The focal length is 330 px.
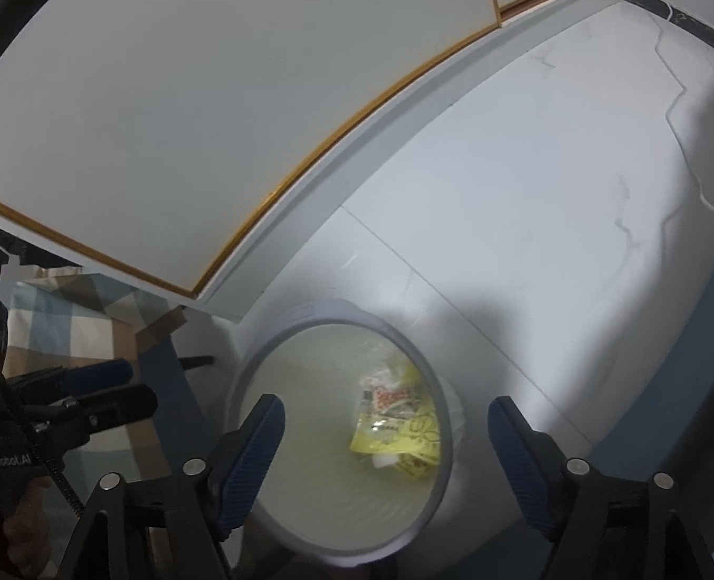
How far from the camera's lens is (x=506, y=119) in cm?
50.0

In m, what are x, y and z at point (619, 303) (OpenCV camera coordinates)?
(0.351, 0.011, 0.334)

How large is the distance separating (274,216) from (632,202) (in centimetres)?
57.3

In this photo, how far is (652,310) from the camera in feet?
1.007

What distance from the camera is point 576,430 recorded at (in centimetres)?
31.3

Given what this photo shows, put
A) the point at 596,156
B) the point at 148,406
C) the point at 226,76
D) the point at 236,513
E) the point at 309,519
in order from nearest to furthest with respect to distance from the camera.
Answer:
the point at 236,513 < the point at 148,406 < the point at 309,519 < the point at 226,76 < the point at 596,156

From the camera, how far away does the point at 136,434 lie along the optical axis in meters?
0.272

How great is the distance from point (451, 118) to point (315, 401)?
0.548 metres

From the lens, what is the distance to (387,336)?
0.225 meters

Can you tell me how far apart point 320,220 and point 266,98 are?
0.257m

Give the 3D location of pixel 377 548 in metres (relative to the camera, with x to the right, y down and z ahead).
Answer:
(0.009, 0.177, 0.173)

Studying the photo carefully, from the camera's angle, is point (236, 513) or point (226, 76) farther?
point (226, 76)

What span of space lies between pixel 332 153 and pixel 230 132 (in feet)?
0.564

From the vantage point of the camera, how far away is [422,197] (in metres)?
0.518

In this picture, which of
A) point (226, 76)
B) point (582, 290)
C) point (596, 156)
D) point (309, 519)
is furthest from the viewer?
point (596, 156)

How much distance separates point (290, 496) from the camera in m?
0.260

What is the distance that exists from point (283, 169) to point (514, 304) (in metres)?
0.386

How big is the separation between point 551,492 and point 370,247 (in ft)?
1.602

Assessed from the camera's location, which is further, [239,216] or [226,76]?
[239,216]

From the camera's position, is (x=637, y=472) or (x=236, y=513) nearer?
(x=236, y=513)

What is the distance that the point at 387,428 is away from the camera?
37.7 cm

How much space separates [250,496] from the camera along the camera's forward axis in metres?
0.079

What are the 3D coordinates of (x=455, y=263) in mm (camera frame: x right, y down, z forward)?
(142, -40, 459)
